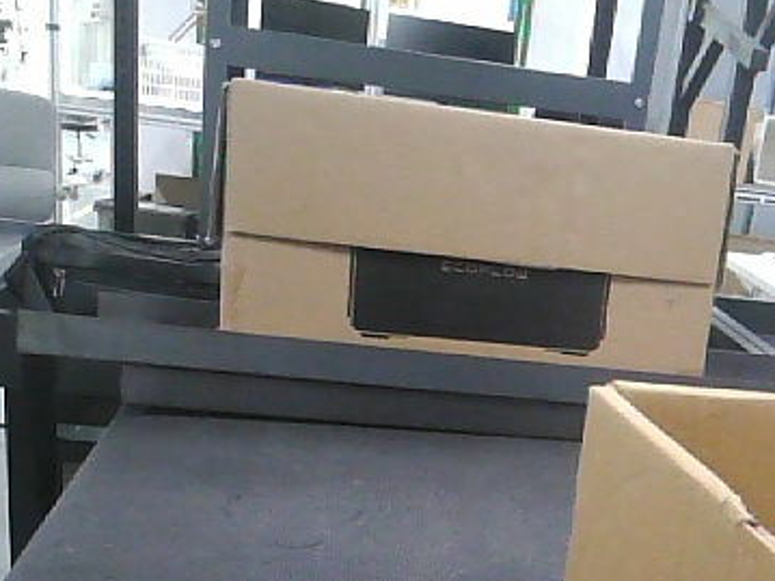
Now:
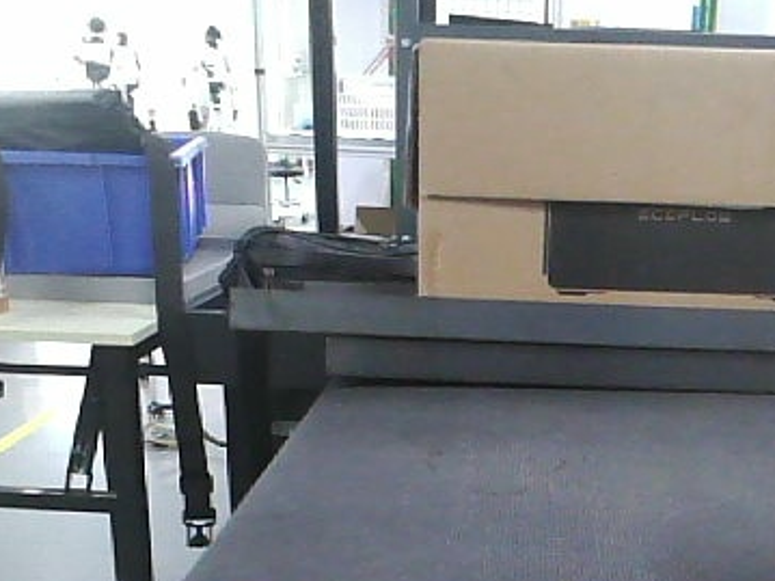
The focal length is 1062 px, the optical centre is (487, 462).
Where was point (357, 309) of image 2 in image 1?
[156, 341]
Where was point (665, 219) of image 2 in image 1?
[465, 271]
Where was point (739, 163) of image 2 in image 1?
[534, 224]
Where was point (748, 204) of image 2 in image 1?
[541, 263]
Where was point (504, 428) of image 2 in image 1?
[301, 471]
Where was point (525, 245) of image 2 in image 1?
[330, 286]
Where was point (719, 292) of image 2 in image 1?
[513, 342]
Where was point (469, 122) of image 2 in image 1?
[278, 164]
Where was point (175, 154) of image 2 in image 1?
out of view
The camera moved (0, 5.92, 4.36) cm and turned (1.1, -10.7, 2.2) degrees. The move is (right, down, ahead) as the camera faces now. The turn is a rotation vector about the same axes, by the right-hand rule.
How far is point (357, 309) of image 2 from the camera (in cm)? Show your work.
In image 1: (156, 341)
Lens distortion: small
With the camera's turn undone = (156, 341) rotated by (-1.1, 10.7, -2.2) degrees = (361, 375)
Disparity in y = 375 - 309 = 66 px
Pixels from centre = 375 - 462 = -87 px
Depth = (focal length × move down - pixels from centre × move ahead) / disparity = (1062 × 5.92 - (-87) × 4.36) / 66 = (6287.04 - (-379.32)) / 66 = 6666.36 / 66 = 101.0 cm
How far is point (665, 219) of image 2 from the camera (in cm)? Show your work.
In image 1: (465, 271)
Lens distortion: small
With the camera's turn undone = (465, 271) rotated by (-1.1, 10.7, -2.2) degrees = (658, 287)
Disparity in y = 287 - 219 = 68 px
Pixels from centre = 287 - 462 = -175 px
Depth = (focal length × move down - pixels from centre × move ahead) / disparity = (1062 × 5.92 - (-175) × 4.36) / 68 = (6287.04 - (-763)) / 68 = 7050.04 / 68 = 103.7 cm
